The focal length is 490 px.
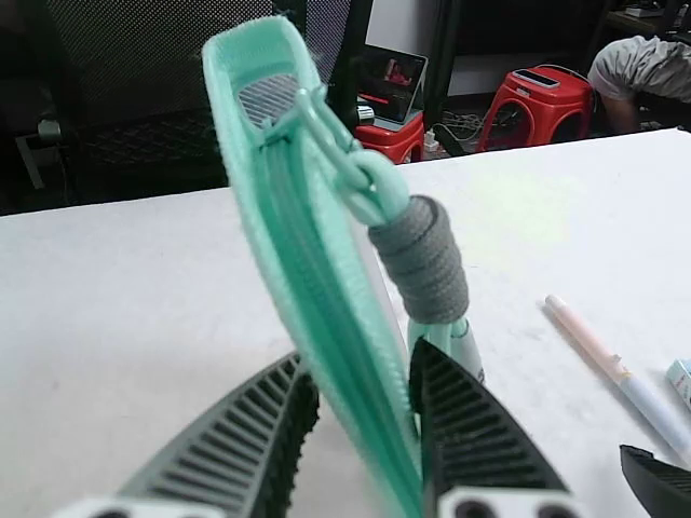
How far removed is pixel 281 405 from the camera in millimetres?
111

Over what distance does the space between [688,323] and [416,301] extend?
33.1cm

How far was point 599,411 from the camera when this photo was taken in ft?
0.986

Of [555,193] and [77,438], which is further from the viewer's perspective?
[555,193]

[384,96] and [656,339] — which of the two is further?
[384,96]

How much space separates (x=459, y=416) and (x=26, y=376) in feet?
1.003

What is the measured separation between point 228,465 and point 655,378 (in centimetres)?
32.6

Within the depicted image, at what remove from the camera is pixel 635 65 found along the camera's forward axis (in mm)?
1496

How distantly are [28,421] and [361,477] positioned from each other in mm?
195

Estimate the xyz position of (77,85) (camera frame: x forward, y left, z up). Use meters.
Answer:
(0.602, 0.329, 0.211)

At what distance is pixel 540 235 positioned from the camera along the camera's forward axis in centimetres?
44.4

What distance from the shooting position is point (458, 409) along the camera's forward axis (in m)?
0.107

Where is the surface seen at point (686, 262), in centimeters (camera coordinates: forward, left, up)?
(42.1, -29.4, -0.5)

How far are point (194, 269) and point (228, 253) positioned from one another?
0.101ft

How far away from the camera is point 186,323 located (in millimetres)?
345

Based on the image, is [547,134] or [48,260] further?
[547,134]

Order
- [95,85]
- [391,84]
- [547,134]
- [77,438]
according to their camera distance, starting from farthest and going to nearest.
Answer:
1. [547,134]
2. [391,84]
3. [95,85]
4. [77,438]

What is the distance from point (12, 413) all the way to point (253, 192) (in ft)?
0.859

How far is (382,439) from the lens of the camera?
129 mm

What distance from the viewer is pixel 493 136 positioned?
83.38 inches

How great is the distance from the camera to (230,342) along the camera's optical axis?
0.332 metres

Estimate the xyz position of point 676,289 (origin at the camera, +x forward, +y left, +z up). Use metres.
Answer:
(0.393, -0.266, -0.026)

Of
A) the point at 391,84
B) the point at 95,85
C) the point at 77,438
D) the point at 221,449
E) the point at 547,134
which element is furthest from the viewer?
the point at 547,134
